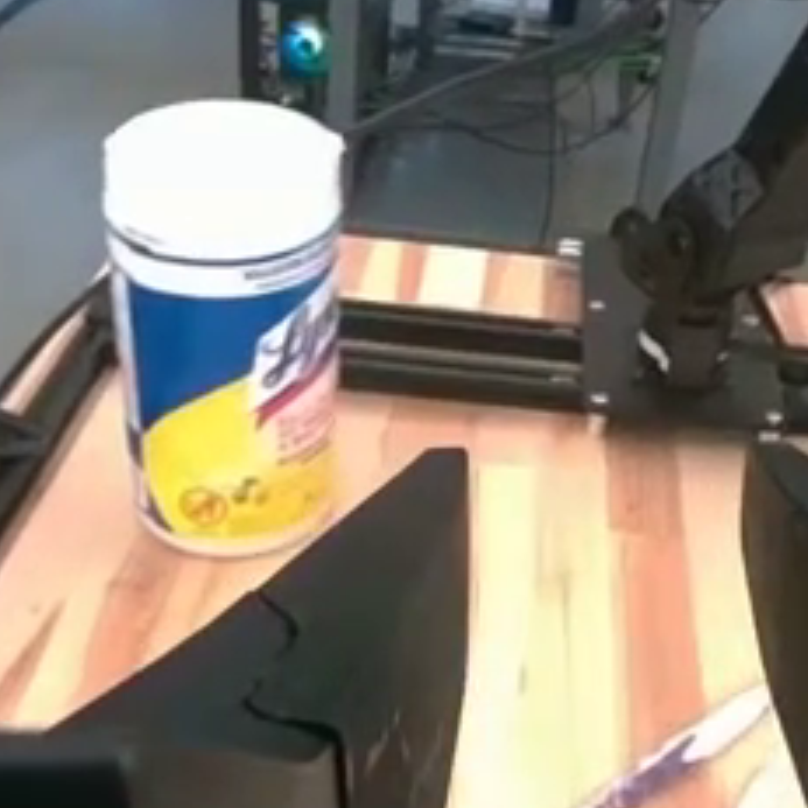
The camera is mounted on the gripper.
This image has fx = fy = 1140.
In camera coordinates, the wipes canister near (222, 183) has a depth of 49 cm.
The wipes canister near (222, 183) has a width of 10 cm.
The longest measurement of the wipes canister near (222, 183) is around 23 cm.
